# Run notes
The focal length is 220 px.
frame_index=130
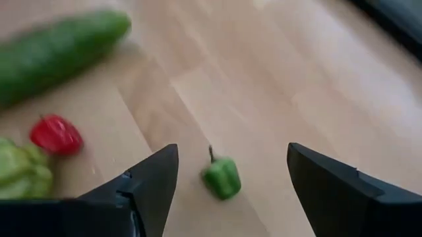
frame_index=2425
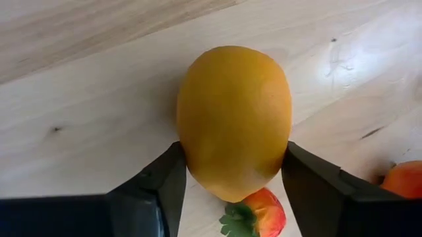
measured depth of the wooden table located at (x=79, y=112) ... 0.118 metres
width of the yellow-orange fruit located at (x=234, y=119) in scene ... 0.050 metres
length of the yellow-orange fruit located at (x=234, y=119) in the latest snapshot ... 0.071 metres
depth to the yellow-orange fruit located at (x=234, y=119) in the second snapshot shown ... 0.083 metres
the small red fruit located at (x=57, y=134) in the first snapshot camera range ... 0.176 metres
